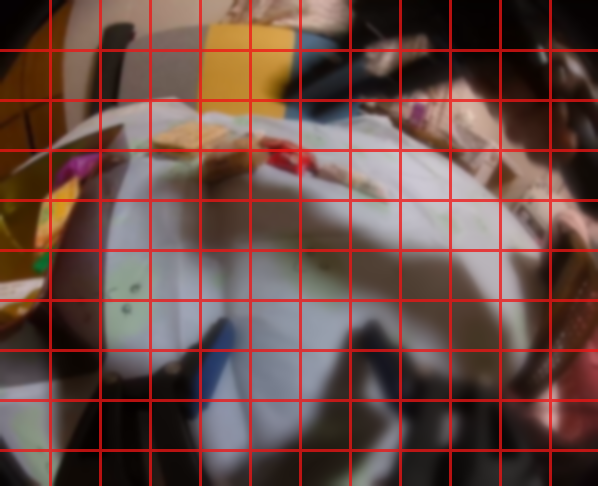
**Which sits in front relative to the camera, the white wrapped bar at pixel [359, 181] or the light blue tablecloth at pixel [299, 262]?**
The light blue tablecloth

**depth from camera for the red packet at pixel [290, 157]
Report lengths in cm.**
23.6 centimetres

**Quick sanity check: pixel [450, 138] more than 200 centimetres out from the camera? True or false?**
False

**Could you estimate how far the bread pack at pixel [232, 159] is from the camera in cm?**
20.0 centimetres

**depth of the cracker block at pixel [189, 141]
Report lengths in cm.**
22.4 centimetres

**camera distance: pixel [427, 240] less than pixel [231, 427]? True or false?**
False

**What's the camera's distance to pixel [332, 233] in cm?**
17.9 centimetres

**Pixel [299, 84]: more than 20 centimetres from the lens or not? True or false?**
False

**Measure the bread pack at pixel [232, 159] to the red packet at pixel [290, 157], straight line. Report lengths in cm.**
6.7 centimetres

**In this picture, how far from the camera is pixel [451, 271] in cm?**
18.3 centimetres

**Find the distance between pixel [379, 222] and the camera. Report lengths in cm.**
20.8 centimetres

